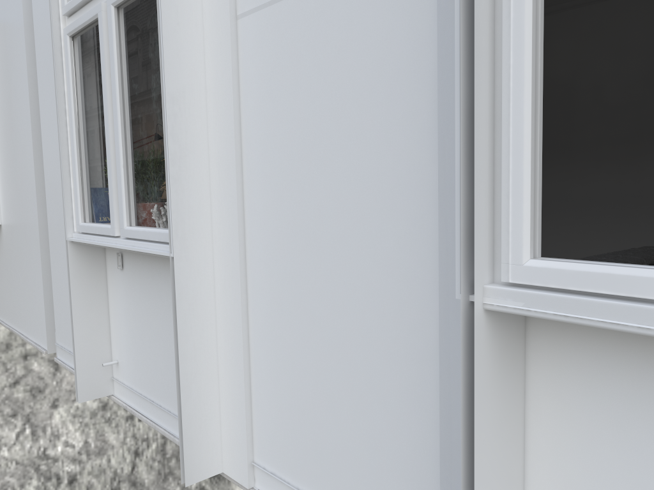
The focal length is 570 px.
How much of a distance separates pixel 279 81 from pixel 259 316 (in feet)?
2.40

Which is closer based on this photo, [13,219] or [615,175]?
[13,219]

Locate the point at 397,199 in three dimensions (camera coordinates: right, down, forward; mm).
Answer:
(167, -103, 1341)

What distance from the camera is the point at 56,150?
10.5 feet

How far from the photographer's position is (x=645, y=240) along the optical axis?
533 centimetres

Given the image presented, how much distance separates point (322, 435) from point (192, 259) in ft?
2.35

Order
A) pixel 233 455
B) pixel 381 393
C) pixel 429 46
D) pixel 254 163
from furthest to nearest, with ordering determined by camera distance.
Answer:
1. pixel 233 455
2. pixel 254 163
3. pixel 381 393
4. pixel 429 46

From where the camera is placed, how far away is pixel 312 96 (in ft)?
5.04

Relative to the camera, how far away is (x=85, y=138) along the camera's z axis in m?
2.53

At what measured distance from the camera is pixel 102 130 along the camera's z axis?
2.37 meters

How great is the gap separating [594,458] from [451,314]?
0.37 metres

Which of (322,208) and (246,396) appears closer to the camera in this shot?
(322,208)

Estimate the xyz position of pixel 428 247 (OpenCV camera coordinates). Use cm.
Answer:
(23, 1, 128)

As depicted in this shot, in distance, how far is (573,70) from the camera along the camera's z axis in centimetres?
570

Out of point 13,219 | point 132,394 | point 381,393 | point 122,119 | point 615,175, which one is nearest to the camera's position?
point 381,393

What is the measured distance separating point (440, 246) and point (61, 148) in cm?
207

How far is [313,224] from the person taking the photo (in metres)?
1.58

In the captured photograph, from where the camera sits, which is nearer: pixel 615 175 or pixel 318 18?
pixel 318 18

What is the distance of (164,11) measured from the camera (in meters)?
1.78

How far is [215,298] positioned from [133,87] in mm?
857

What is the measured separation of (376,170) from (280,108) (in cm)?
42

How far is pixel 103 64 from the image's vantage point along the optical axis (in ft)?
7.38

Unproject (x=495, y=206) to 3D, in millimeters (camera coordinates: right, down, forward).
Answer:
(304, -66, 1018)
